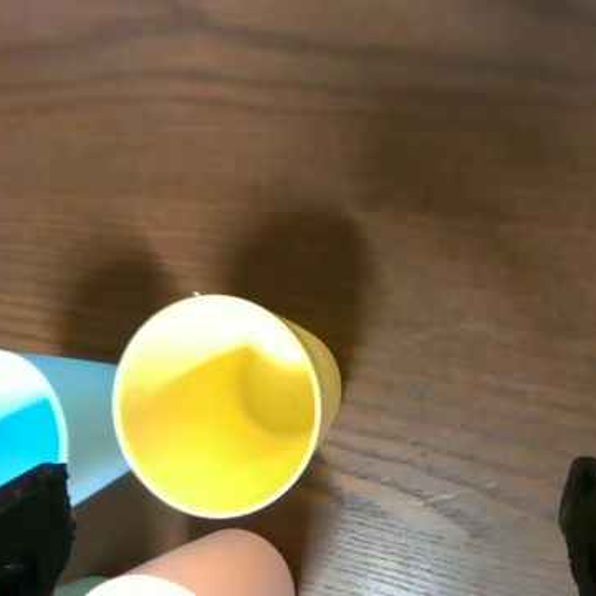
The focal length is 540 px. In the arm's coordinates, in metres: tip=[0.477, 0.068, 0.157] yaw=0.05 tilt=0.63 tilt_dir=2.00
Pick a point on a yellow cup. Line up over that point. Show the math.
Yellow cup: pixel (229, 378)
Where the gripper would land: (394, 411)
Gap right in the image ~ -0.078 m
Gap up in the image ~ 0.014 m
Image right, in the arm's axes = (cos(yaw), sin(yaw)) = (cos(0.05), sin(0.05)) = (0.999, 0.050)
Image up, in the arm's axes = (-sin(yaw), cos(yaw)) = (-0.050, 0.999)
Move = gap right * image right + gap up * image up = -0.078 * (0.999, 0.050) + 0.014 * (-0.050, 0.999) = (-0.079, 0.010) m
Target = tip + move = (0.477, 0.068) + (-0.079, 0.010) = (0.398, 0.078) m
Distance to move = sqrt((-0.079)**2 + 0.010**2) = 0.080 m
Lined up before the move (within 0.02 m)? 0.080 >= 0.02, so no
